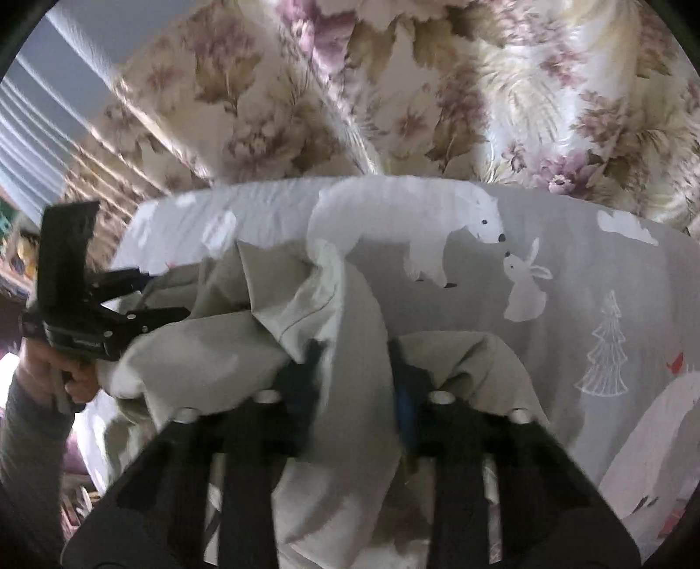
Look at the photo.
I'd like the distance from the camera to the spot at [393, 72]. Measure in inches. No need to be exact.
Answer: 8 in
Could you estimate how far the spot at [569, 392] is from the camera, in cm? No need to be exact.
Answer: 12 cm
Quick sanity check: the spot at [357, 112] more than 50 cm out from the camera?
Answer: No
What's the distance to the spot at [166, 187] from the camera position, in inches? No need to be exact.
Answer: 19 in
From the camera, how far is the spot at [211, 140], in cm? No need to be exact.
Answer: 31 cm
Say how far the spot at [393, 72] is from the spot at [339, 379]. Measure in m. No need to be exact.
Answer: 0.28 m
